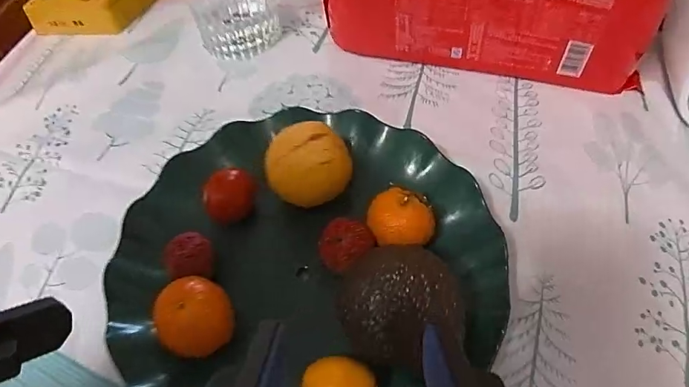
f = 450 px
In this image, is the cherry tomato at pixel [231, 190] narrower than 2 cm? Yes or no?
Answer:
No
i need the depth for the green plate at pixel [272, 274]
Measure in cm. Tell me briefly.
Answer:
It's about 27.1 cm away.
